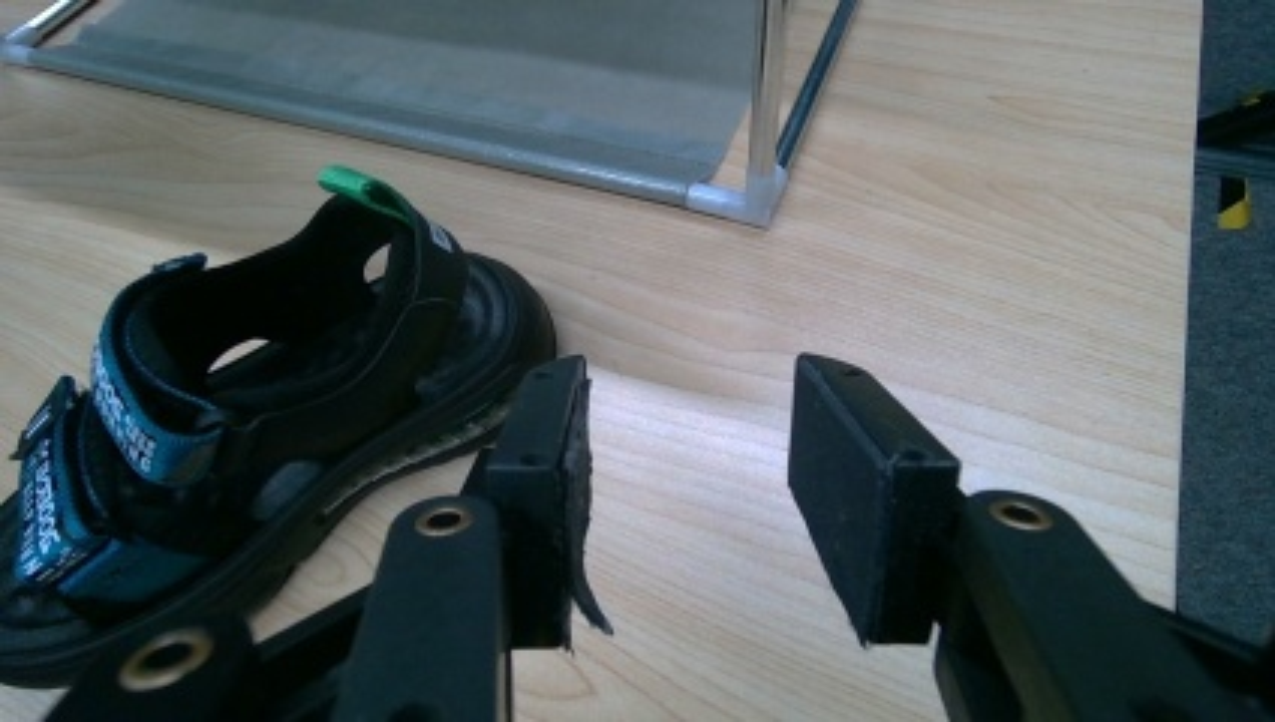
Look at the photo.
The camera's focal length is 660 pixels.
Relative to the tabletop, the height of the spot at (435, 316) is 6.4 centimeters.
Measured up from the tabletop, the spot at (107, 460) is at 5.8 centimeters.
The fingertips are 10.7 centimeters off the tabletop.
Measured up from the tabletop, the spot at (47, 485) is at 6.2 centimeters.
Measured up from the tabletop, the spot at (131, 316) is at 8.9 centimeters.
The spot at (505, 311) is 3.2 centimeters above the tabletop.
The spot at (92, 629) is 3.1 centimeters above the tabletop.
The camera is 20.7 centimeters above the tabletop.
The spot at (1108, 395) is 0.0 centimeters above the tabletop.
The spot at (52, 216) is 0.0 centimeters above the tabletop.
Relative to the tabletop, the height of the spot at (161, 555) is 4.2 centimeters.
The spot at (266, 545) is 2.1 centimeters above the tabletop.
